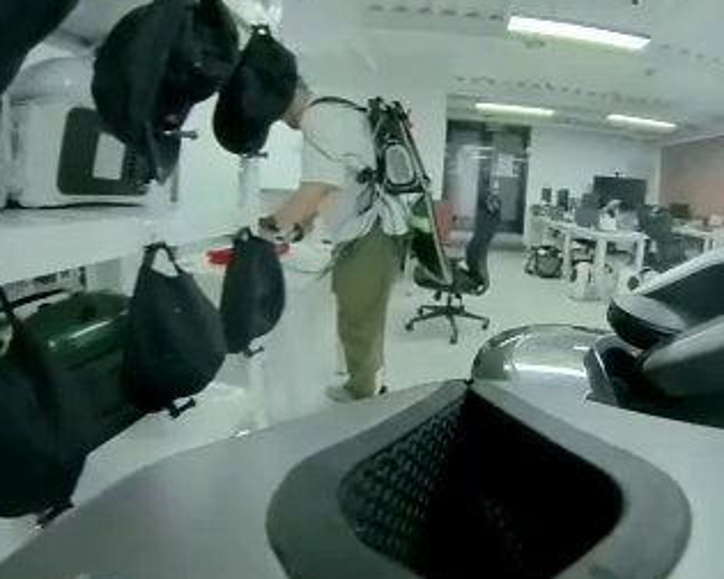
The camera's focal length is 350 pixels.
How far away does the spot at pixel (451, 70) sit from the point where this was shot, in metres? 3.791m.
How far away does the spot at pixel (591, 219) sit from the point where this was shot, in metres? 3.575m.
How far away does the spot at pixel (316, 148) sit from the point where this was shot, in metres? 1.234m.
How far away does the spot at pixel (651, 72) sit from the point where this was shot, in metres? 2.594m.
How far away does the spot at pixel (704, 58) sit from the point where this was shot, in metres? 1.988m.
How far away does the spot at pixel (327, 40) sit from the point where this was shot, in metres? 3.618m.
